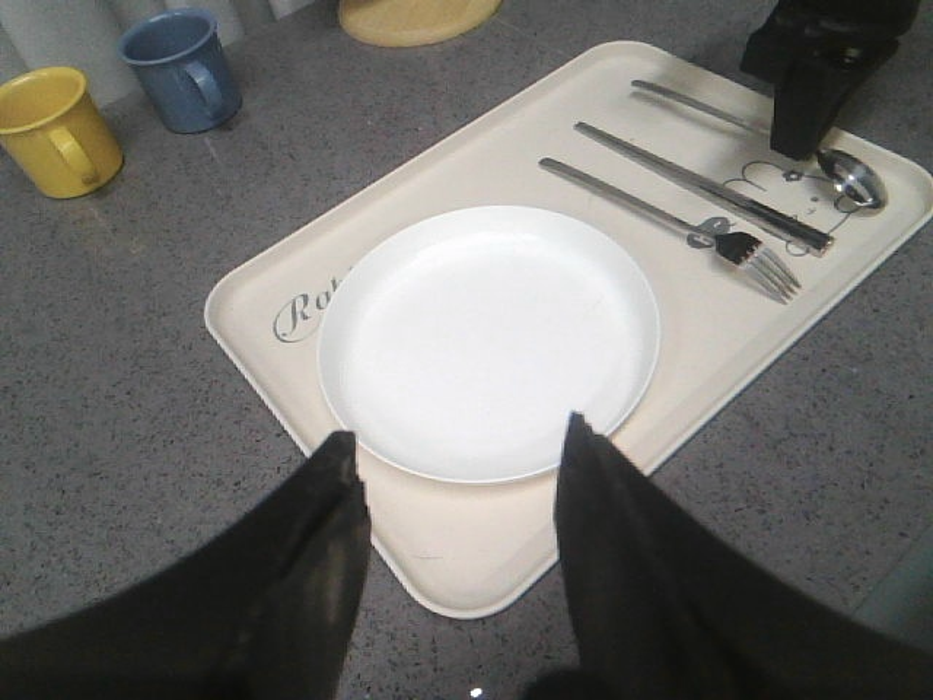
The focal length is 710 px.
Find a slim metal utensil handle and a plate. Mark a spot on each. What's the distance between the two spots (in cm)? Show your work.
Slim metal utensil handle: at (776, 222), depth: about 42.4 cm
Plate: at (490, 321), depth: about 40.6 cm
Gap in the image plane: about 17.9 cm
Depth gap = 42.4 - 40.6 = 1.8 cm
Straight-line distance = sqrt(gap in the image plane^2 + depth gap^2) = sqrt(17.9^2 + 1.8^2) = 18.0 cm
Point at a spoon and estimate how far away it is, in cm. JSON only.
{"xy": [850, 175], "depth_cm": 42.6}
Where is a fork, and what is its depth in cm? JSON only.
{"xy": [736, 247], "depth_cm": 40.3}
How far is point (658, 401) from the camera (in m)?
0.362
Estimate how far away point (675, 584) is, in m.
0.075
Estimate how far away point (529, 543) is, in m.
0.326
